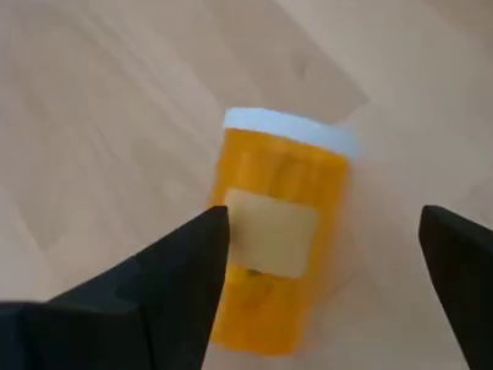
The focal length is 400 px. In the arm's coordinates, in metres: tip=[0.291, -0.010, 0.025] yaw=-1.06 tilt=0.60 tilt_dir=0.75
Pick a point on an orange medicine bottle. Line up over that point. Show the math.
Orange medicine bottle: pixel (278, 230)
Spot straight below the gripper: (327, 222)
Error right in the picture: about -0.014 m
Error up in the picture: about -0.002 m
Picture right, in the arm's axes = (cos(yaw), sin(yaw)) = (cos(-1.06), sin(-1.06)) = (0.489, -0.872)
Picture up, in the arm's axes = (-sin(yaw), cos(yaw)) = (0.872, 0.489)
Move = error right * picture right + error up * picture up = -0.014 * (0.489, -0.872) + (-0.002) * (0.872, 0.489) = (-0.009, 0.011) m
New position = tip + move = (0.291, -0.010) + (-0.009, 0.011) = (0.282, 0.001) m
Distance to move = sqrt((-0.009)^2 + 0.011^2) = 0.014 m
Lined up before moving (within 0.02 m)? 0.014 < 0.02, so yes
